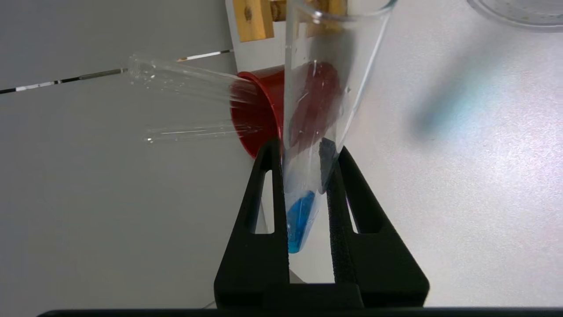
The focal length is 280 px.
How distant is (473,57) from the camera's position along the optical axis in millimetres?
174

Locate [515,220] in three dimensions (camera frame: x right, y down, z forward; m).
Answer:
(0.158, 0.043, 0.188)

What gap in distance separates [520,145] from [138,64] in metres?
0.384

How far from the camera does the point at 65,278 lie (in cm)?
36.4

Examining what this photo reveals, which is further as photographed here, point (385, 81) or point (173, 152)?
point (173, 152)

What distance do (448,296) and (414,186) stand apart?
10.8 centimetres

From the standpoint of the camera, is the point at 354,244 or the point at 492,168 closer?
the point at 354,244

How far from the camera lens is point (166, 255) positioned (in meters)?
0.444

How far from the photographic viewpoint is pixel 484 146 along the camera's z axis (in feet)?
0.614

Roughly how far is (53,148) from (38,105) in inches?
1.97

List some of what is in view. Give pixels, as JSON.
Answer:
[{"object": "blue liquid", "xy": [299, 219]}, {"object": "container", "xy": [519, 11]}]

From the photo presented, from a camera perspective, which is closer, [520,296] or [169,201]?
[520,296]

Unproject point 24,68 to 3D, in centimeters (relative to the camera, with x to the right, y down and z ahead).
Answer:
(-26.2, -9.1, 29.0)

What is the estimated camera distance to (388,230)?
8.1 centimetres

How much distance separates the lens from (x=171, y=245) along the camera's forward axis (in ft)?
1.460

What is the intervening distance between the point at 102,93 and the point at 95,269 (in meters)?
0.237

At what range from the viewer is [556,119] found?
0.154 m

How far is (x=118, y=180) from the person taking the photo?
373 millimetres
